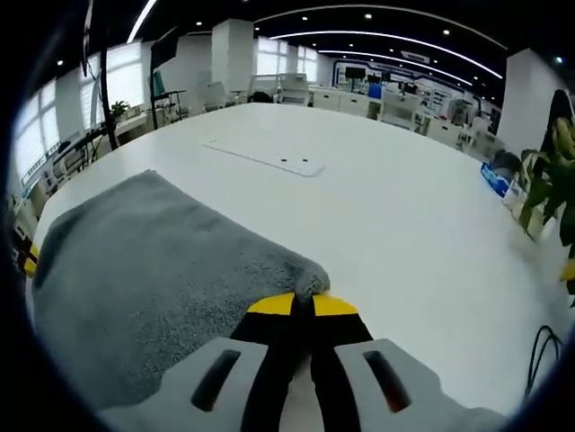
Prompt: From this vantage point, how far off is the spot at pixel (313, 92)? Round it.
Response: 236 centimetres

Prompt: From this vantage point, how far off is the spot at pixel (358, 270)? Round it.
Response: 14 centimetres

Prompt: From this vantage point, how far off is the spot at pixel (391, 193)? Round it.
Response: 24 centimetres

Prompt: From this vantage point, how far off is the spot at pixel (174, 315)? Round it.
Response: 9 centimetres

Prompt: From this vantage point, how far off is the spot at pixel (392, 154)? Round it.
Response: 36 centimetres

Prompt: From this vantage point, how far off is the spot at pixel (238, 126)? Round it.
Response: 48 centimetres

